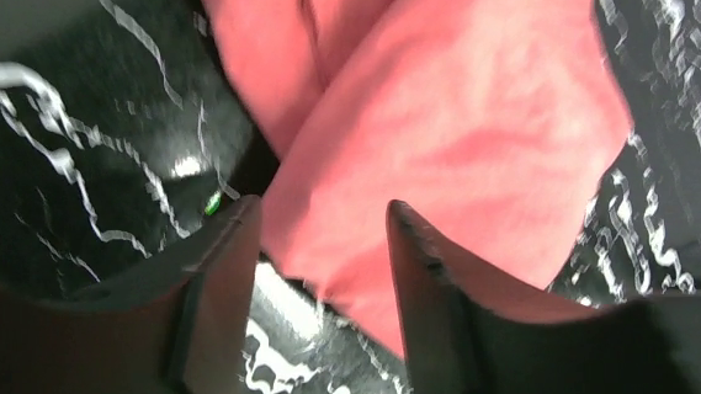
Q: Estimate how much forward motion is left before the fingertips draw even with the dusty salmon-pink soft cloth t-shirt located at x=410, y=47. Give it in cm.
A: 8.9cm
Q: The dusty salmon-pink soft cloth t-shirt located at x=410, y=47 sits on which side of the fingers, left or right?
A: Right
